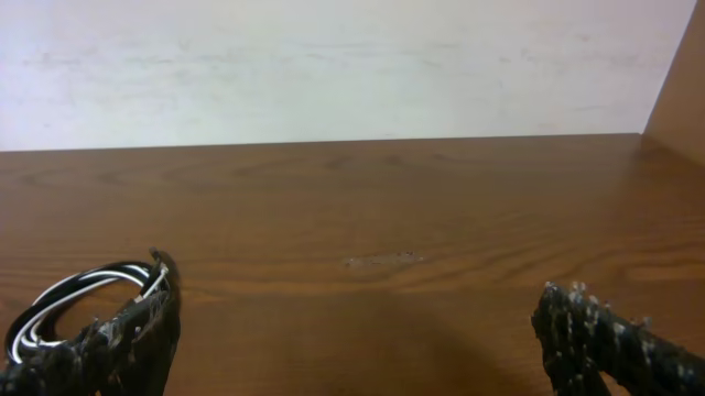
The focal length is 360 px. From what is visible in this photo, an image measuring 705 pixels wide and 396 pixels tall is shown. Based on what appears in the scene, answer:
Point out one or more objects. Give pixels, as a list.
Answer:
- cables [77, 299]

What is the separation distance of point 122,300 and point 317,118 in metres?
0.390

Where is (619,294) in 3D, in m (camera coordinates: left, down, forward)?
(-0.244, 0.089, 0.320)

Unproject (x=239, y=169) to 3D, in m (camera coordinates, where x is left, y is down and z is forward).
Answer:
(0.164, -0.039, 0.534)

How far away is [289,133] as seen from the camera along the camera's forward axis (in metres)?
0.611

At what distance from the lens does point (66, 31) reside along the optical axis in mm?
515

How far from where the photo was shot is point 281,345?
28.0 centimetres

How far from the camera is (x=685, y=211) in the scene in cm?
42.9

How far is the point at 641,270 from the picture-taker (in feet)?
1.133

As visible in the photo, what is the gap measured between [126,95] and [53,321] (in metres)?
0.390

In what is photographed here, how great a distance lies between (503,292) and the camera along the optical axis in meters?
0.324

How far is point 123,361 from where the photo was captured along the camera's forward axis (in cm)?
7.4

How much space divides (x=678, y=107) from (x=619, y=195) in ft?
0.831

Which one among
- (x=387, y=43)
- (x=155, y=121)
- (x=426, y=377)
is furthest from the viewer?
(x=155, y=121)

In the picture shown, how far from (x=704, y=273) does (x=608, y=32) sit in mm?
397

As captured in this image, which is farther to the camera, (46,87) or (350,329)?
(46,87)

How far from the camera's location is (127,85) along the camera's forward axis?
55.6 centimetres

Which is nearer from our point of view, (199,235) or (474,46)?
(199,235)
